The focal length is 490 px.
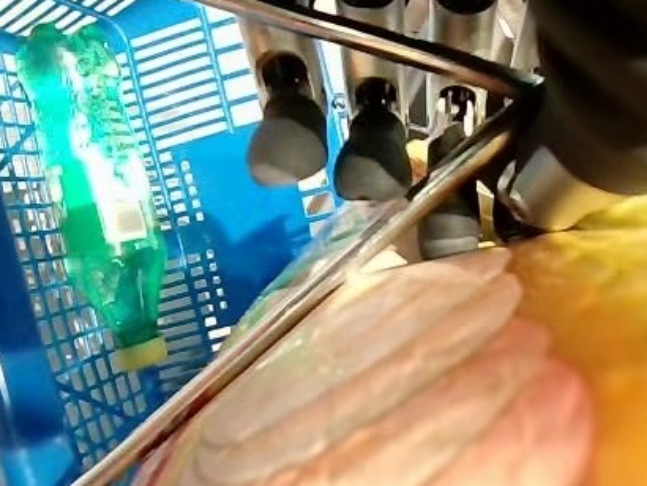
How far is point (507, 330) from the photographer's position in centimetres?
8.2

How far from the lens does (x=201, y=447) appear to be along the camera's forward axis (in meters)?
0.104

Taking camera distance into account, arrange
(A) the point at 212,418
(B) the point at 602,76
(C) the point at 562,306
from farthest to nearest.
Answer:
(A) the point at 212,418 → (C) the point at 562,306 → (B) the point at 602,76

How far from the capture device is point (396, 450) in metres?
0.075

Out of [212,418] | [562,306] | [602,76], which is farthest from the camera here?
[212,418]

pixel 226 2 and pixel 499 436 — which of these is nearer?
pixel 499 436

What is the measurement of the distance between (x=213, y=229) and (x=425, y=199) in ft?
1.214

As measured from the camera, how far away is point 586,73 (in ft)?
0.192

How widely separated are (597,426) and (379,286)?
57 mm

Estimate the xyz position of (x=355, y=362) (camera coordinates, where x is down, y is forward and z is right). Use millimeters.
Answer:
(23, 97, 7)

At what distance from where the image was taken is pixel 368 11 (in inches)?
4.08

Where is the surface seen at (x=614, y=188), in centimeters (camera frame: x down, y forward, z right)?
(-0.9, 7.6, 4.8)

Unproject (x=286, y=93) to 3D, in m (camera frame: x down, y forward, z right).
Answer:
(-0.035, 0.116, -0.008)

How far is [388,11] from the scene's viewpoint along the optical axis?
0.105 metres

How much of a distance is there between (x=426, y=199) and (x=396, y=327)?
0.028 metres

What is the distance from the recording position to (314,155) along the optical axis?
0.372 feet

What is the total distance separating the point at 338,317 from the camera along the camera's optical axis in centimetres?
11.2

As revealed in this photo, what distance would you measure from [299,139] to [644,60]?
0.240ft

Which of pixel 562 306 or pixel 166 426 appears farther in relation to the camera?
pixel 166 426

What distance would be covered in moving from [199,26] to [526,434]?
0.410 metres

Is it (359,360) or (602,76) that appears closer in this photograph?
(602,76)

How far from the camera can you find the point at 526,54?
157 millimetres

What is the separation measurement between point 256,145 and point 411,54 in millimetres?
40
